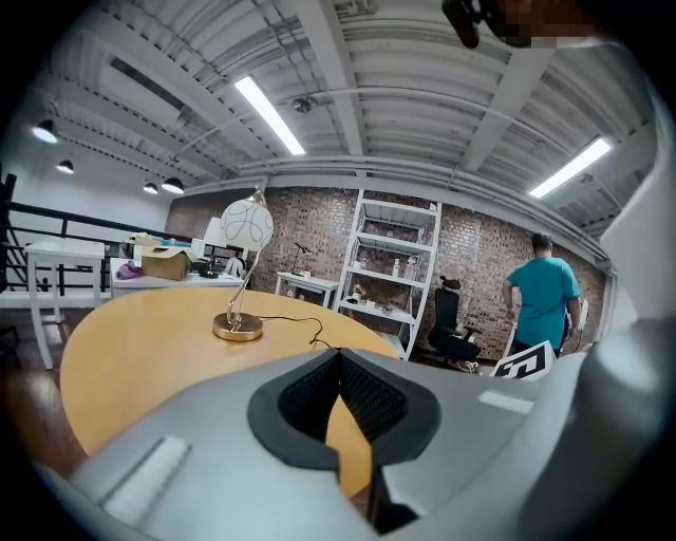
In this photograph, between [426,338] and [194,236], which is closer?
[426,338]

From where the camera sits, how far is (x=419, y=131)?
158.3 cm

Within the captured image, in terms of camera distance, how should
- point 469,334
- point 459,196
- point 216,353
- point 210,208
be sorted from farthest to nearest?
point 210,208
point 459,196
point 469,334
point 216,353

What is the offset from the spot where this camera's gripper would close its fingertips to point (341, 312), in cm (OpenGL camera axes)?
(5.0, -63.2, -233.2)

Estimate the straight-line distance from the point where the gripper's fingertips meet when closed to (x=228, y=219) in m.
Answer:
0.35

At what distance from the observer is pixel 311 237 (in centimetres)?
271.5

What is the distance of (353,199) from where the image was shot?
8.427 feet

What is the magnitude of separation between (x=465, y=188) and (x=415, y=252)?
127.6 cm

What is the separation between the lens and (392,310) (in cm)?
190.0

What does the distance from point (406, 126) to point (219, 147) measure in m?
3.37

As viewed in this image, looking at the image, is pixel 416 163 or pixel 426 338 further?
pixel 426 338

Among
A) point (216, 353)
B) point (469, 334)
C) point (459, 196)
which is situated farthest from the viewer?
point (459, 196)

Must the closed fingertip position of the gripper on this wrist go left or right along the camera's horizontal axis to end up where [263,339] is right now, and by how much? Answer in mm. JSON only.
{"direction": "left", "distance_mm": 226}

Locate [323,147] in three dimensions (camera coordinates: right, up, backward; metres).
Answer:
(-0.249, 2.127, -2.390)

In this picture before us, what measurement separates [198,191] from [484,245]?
23.474 feet

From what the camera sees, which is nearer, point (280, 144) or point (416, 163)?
point (416, 163)

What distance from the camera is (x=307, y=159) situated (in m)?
2.19

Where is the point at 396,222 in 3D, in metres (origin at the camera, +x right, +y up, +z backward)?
(0.884, 0.698, -2.271)

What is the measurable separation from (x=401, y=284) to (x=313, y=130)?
9.053 feet

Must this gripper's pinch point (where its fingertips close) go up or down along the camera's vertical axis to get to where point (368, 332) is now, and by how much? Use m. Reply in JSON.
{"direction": "down", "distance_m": 0.224}

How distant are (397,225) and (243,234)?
2.37m

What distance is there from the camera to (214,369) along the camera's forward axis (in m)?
0.24

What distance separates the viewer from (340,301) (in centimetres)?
186.8

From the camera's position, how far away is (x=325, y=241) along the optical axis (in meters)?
2.65

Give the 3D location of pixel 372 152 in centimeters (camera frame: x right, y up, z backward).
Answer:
(57.1, 193.4, -227.9)

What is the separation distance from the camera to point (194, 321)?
1.233 ft

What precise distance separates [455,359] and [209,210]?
5804 mm
